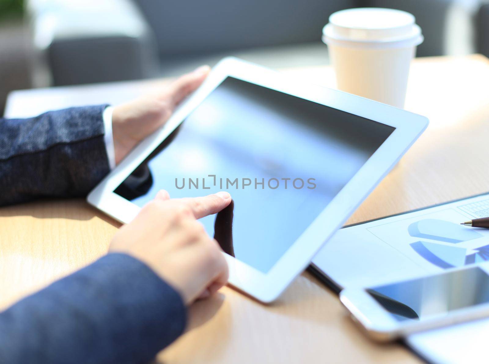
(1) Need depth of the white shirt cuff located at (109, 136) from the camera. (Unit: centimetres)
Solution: Roughly 65.2 cm.
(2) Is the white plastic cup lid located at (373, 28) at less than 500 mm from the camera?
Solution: no
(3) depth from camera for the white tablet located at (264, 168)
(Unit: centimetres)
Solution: The depth is 58.0 cm.
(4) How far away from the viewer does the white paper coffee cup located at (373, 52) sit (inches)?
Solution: Close to 25.6 in.
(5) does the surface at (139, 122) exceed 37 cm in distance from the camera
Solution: yes
